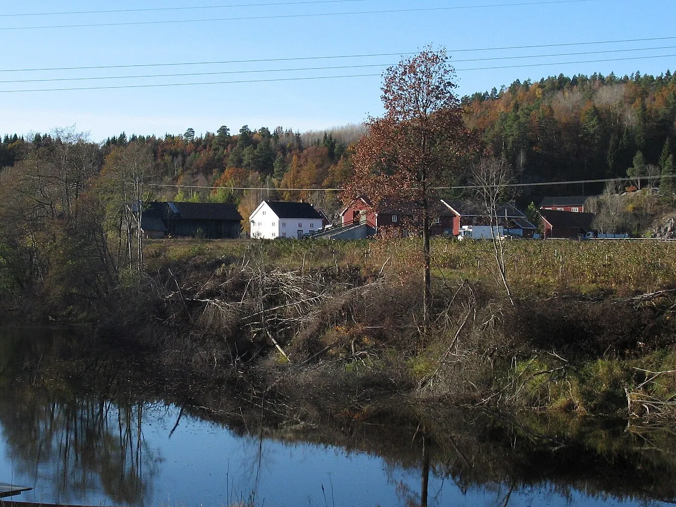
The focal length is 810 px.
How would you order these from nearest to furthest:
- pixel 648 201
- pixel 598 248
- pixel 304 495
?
pixel 304 495
pixel 598 248
pixel 648 201

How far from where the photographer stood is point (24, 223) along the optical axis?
158 feet

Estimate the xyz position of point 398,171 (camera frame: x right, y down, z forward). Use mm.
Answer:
(1965, -2734, 27032)

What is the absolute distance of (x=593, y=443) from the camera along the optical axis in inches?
823

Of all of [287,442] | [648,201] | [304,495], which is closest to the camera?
[304,495]

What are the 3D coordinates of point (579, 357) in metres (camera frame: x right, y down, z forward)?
(7.19, 3.12, 24.93)

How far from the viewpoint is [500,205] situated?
47.9 m

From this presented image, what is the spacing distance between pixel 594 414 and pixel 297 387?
9185mm

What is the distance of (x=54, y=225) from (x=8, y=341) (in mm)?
8576

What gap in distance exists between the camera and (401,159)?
88.0ft

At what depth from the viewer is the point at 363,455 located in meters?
19.6

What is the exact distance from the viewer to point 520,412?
928 inches

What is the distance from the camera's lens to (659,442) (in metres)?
20.9

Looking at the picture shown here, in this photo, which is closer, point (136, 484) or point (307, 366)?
point (136, 484)

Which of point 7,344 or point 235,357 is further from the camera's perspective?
point 7,344

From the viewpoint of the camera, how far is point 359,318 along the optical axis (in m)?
29.0

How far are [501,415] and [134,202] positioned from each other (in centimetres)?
3039

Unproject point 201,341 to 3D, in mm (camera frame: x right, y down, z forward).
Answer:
(-5564, 3569, 32316)

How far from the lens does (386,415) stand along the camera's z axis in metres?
23.7

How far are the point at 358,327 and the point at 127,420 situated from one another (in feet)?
29.3

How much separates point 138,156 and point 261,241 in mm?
9839

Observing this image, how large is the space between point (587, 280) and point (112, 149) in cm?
3238

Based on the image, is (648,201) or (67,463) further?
(648,201)
